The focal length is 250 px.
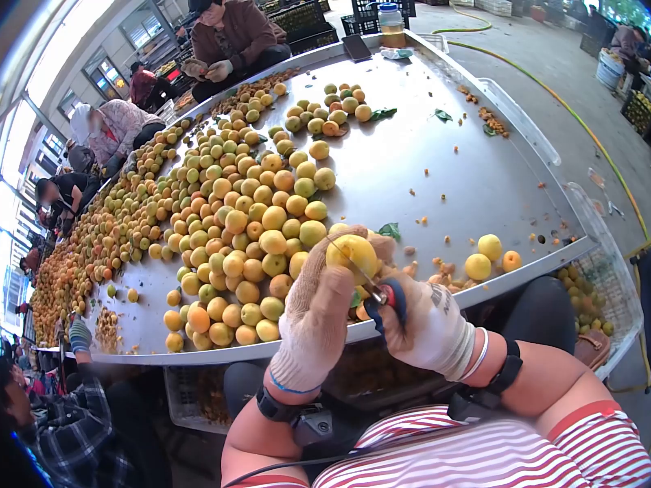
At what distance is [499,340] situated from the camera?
0.674ft

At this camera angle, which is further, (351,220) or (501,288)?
(351,220)

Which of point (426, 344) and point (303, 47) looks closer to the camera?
point (426, 344)

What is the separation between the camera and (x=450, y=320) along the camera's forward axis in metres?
0.207

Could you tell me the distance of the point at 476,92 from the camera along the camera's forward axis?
0.480 metres

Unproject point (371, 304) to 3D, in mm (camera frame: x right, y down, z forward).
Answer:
(39, 53, 209)

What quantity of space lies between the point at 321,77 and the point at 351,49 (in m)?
0.171

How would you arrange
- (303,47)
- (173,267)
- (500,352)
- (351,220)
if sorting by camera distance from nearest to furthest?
(500,352) < (351,220) < (173,267) < (303,47)

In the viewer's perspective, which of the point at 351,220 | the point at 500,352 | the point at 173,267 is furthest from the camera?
the point at 173,267

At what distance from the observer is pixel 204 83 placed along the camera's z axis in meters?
0.903

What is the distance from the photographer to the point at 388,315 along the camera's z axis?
0.688 ft

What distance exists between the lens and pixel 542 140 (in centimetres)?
52.0

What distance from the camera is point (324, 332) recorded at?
18.7cm

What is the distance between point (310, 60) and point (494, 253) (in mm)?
957

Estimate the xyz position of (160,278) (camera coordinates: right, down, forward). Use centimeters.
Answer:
(-47.1, 9.6, 59.2)

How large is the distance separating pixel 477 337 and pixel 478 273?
6.08 inches

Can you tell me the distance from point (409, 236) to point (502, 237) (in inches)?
6.98

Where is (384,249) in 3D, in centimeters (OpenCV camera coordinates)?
(5.6, 0.6, 23.4)

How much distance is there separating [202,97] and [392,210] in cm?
104.4

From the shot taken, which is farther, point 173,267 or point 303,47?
point 303,47

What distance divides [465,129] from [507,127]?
10.9 centimetres

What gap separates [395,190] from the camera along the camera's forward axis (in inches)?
18.78

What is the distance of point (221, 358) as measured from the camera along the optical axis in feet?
1.222
